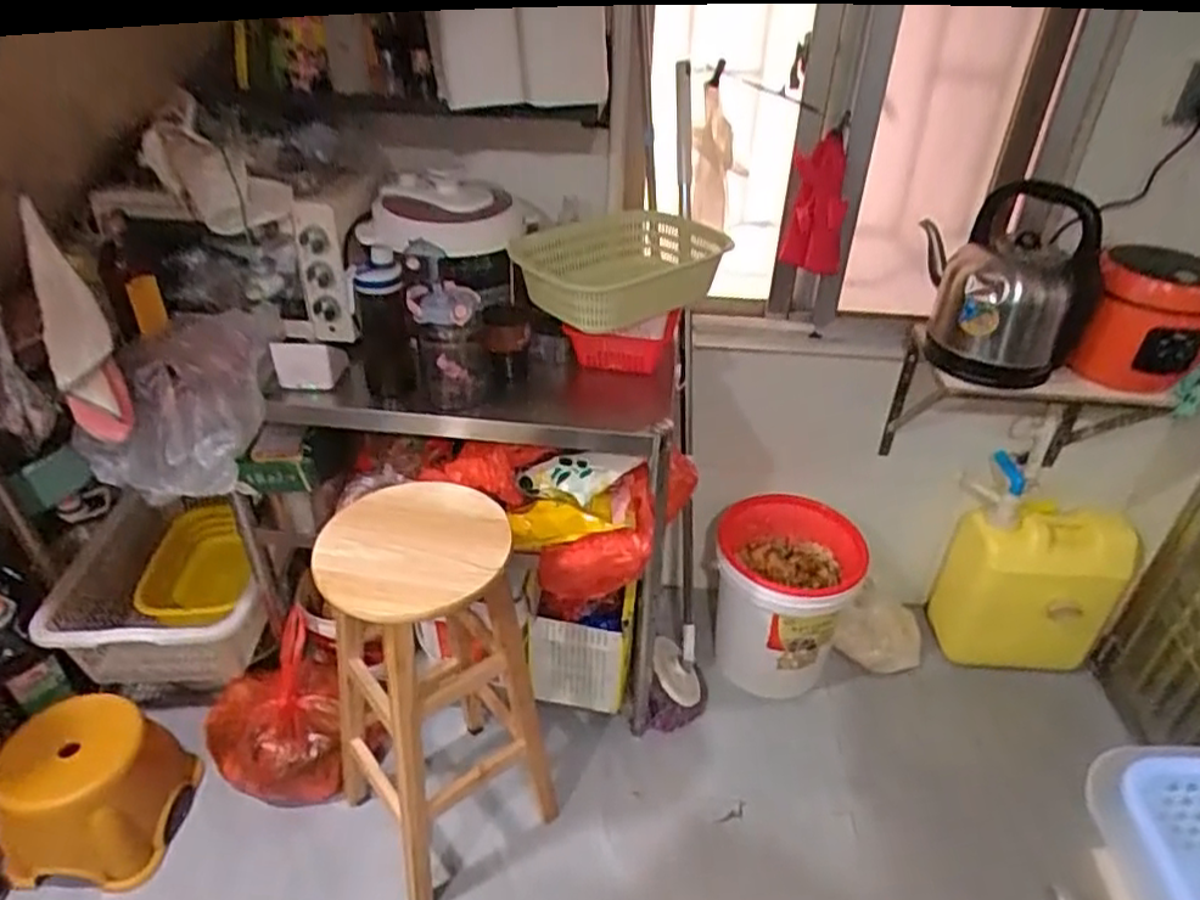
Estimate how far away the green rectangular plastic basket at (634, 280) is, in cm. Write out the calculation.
Endpoints: (526, 292), (733, 244)
Real size ≈ 36.3 cm
Apparent size = √((733 − 526)² + (292 − 244)²) = 212 px
Focal length ≈ 770 px
Distance from the camera = focal length × real size ÷ apparent size = 770 × 36.3 ÷ 212 = 131.8 cm
